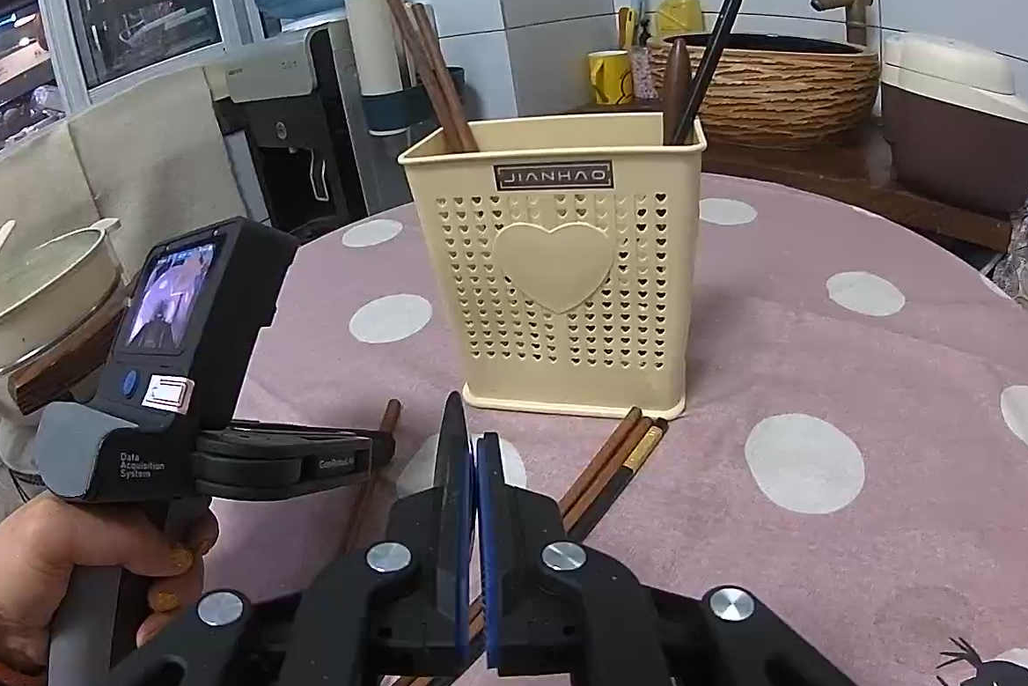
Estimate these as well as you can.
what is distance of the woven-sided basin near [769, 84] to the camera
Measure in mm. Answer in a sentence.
From the lens, the woven-sided basin near [769, 84] is about 567 mm away.

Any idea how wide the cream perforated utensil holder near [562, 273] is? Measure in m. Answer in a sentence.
In reality, the cream perforated utensil holder near [562, 273] is 0.128 m wide.

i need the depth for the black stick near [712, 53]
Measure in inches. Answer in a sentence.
The distance between the lens and the black stick near [712, 53] is 8.8 in.

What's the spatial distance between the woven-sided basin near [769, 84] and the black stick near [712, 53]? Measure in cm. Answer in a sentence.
Going straight from the woven-sided basin near [769, 84] to the black stick near [712, 53] covers 46.2 cm.

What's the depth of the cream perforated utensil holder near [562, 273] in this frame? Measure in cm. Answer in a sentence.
In camera coordinates, the cream perforated utensil holder near [562, 273] has a depth of 25.4 cm.

